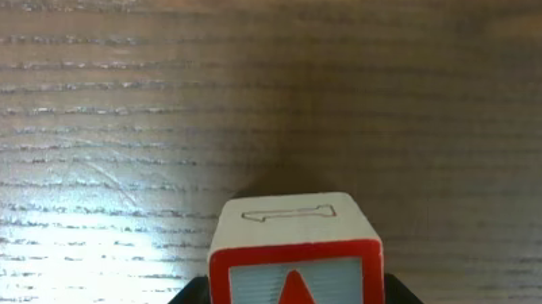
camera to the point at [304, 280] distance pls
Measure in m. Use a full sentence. The estimated depth of the point at [304, 280] from the camera is 0.075 meters.
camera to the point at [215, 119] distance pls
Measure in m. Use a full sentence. The estimated depth of the point at [215, 119] from the camera is 0.099 meters.
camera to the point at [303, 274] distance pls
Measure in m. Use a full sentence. The estimated depth of the point at [303, 274] from the camera is 0.075 meters.
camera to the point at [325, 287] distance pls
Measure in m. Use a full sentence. The estimated depth of the point at [325, 287] from the camera is 0.075 meters.
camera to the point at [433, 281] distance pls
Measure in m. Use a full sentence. The estimated depth of the point at [433, 281] from the camera is 0.106 meters.
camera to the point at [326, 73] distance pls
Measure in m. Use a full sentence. The estimated depth of the point at [326, 73] from the camera is 0.098 meters.
